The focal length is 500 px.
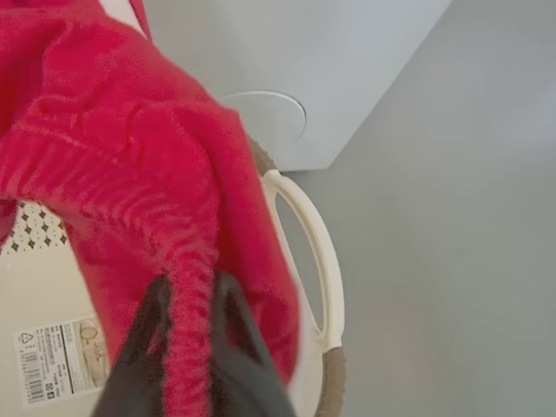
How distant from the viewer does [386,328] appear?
45.2 centimetres

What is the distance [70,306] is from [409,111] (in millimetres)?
424

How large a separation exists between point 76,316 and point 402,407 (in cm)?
27.4

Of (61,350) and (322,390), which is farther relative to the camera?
(61,350)

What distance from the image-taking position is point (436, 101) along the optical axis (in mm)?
620

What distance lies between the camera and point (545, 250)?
0.55m

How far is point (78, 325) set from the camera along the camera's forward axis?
368 mm

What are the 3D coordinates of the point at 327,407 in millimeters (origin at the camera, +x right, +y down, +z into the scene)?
(25, 99, 250)

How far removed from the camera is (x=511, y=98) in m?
0.66

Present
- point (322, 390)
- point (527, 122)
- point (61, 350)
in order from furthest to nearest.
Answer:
point (527, 122)
point (61, 350)
point (322, 390)

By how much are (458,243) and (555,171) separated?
18.7 cm

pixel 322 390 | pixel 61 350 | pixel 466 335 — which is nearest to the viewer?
pixel 322 390

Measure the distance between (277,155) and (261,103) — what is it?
0.266 feet

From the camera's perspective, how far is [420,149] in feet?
1.88

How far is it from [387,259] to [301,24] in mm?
258

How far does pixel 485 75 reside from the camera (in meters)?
0.67

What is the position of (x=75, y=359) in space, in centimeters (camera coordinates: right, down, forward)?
(-15.1, 11.4, 35.5)

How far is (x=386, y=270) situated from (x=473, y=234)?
0.11 metres

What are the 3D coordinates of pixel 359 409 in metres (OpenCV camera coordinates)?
(0.066, 0.163, 0.409)

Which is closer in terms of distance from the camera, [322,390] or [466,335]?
[322,390]

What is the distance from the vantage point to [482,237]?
1.762 ft

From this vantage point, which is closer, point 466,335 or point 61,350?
point 61,350

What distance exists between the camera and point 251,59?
32.0 centimetres
